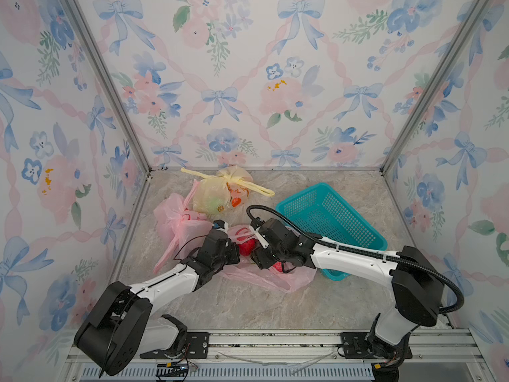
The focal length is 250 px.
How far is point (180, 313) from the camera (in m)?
0.822
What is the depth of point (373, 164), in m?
1.270
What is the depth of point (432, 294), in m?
0.470
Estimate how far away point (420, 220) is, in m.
1.024
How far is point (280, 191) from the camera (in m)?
1.153
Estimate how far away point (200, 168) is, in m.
1.245
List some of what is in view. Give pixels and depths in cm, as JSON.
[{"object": "yellow knotted plastic bag", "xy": [229, 188], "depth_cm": 104.4}]
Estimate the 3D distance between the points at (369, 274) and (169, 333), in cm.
49.3
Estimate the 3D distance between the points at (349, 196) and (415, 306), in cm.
73.5
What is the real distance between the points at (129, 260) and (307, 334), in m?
0.686
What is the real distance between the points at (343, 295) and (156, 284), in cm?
63.9
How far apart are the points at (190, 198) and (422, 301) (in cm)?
77.2
